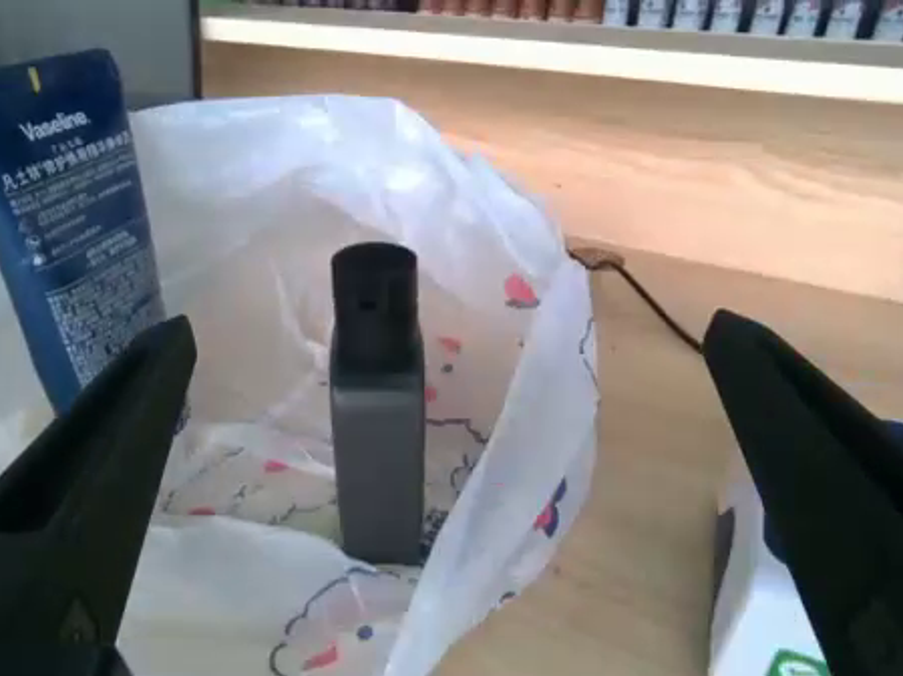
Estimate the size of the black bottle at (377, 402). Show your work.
True size ≈ 14.0 cm
Edge pixels: (377, 244), (377, 562)
Apparent size = 562 - 244 = 318 px
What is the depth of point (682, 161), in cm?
54.8
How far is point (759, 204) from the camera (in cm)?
53.9
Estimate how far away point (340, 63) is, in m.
0.62
